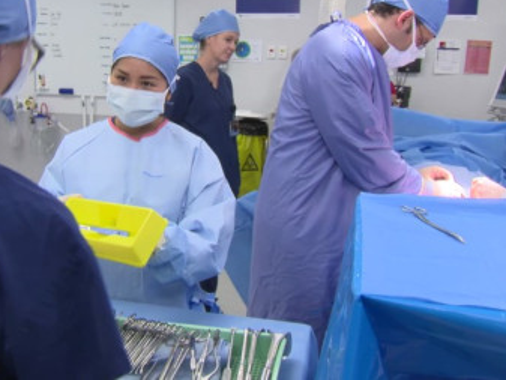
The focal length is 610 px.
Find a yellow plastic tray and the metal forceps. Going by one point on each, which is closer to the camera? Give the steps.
Yellow plastic tray: at (117, 230), depth ~ 139.5 cm
Metal forceps: at (431, 224), depth ~ 112.3 cm
Compare the depths: 112.3 < 139.5
Closer: metal forceps
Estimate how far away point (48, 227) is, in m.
0.887
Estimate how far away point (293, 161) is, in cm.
204.7
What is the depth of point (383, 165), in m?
1.924
